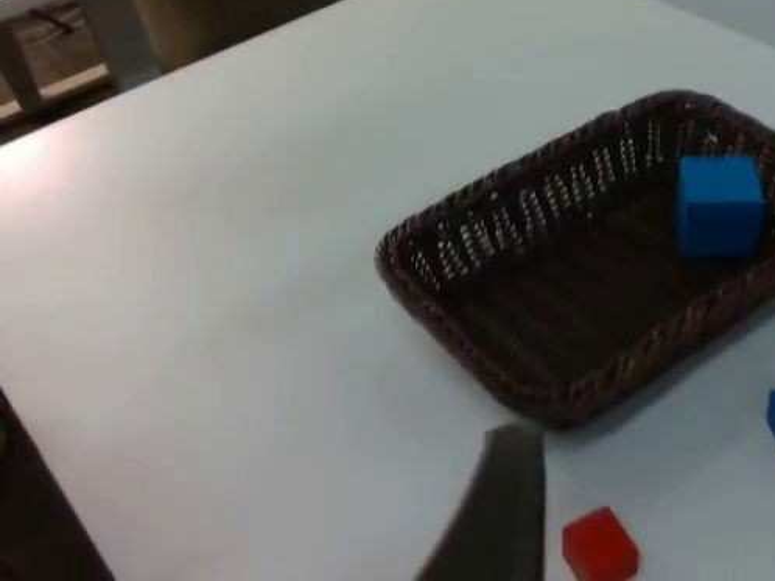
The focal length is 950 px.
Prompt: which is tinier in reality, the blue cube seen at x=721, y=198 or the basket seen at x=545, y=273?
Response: blue cube

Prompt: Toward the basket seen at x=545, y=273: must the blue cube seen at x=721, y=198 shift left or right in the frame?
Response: left

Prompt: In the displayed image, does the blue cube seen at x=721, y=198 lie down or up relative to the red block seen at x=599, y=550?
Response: up

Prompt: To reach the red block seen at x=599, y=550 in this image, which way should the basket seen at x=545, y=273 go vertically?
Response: down

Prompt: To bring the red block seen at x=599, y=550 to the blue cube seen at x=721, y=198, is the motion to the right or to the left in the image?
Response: right

